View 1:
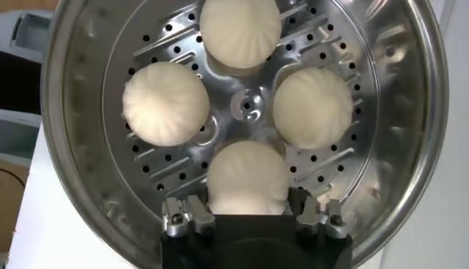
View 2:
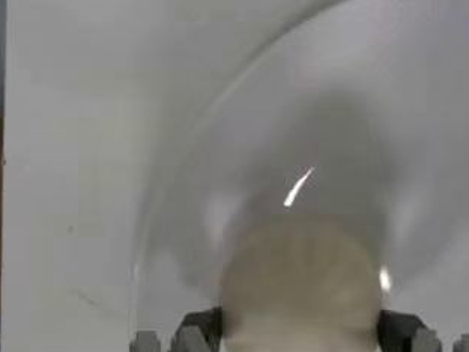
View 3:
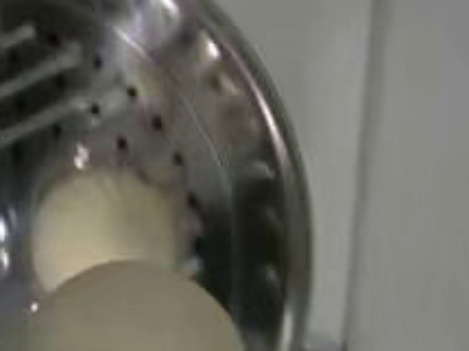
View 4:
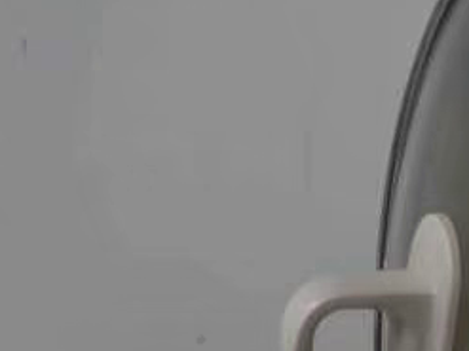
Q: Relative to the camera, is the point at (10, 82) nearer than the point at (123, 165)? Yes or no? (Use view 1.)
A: No.
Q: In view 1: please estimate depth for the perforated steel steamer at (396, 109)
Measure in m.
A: Roughly 0.22 m.
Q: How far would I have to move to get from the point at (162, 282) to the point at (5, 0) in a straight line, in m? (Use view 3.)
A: Roughly 0.22 m.
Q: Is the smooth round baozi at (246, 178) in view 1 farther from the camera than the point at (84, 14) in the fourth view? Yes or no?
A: No.
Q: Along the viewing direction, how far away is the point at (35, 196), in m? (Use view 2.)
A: Roughly 0.26 m.
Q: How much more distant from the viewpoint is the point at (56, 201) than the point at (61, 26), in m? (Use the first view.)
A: Roughly 0.21 m.
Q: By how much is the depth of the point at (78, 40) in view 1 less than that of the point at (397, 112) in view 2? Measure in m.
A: 0.05 m.
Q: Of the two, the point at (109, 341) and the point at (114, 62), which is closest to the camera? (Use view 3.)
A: The point at (109, 341).
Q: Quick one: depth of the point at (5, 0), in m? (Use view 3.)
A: Roughly 0.38 m.
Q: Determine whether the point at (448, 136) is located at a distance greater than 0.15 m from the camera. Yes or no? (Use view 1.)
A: Yes.
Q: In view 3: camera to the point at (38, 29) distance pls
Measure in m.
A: Roughly 0.38 m.
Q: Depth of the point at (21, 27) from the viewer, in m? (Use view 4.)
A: Roughly 0.49 m.
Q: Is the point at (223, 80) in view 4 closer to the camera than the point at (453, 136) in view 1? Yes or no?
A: No.
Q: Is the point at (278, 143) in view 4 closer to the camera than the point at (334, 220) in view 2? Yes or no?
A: No.
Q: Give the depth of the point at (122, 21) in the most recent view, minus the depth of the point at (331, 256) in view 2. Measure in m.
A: 0.26 m.
